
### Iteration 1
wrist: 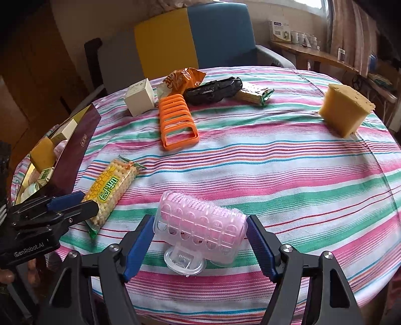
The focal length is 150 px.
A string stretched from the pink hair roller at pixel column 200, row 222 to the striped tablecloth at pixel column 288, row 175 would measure 108 mm.

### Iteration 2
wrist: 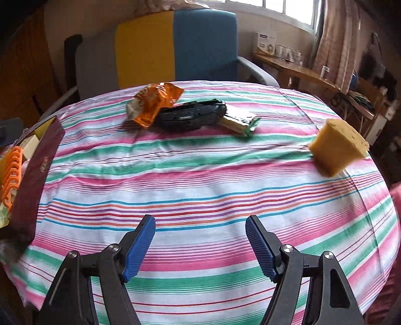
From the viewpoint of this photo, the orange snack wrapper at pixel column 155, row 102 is 231 mm away.
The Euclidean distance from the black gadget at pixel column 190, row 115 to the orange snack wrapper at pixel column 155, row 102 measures 76 mm.
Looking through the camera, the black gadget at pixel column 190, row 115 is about 207 mm away.
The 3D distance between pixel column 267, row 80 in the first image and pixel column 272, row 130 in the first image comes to 199 mm.
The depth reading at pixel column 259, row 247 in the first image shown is 81 mm.
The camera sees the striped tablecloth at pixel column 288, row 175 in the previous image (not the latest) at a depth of 143 mm.
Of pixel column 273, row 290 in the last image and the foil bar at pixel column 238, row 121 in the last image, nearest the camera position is pixel column 273, row 290 in the last image.
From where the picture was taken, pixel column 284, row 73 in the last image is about 582 mm away.
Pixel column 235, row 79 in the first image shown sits 227 mm from the camera.
